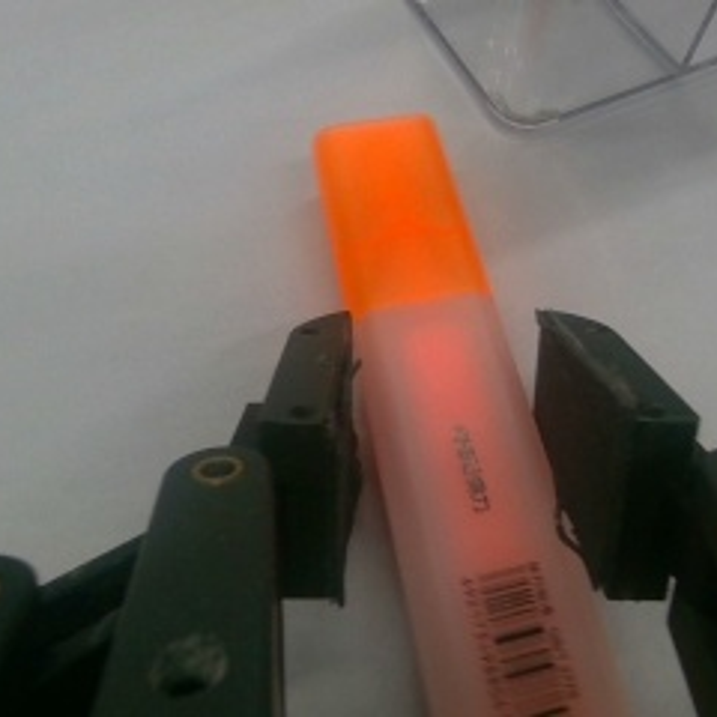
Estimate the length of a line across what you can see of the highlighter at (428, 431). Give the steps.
Actual size: about 2.2 cm
Edge pixels: (369, 446), (526, 409)
Size in pixels = sqrt((526 - 369)^2 + (446 - 409)^2) = 161 px
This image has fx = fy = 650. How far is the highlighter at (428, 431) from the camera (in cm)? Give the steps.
Depth = focal length * actual size / size in pixels = 650 * 2.2 / 161 = 8.9 cm
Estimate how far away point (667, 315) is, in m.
0.12
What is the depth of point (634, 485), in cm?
7.1
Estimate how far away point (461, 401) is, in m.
0.09
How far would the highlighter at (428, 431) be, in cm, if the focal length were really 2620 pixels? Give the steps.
Depth = focal length * actual size / size in pixels = 2620 * 2.2 / 161 = 35.8 cm
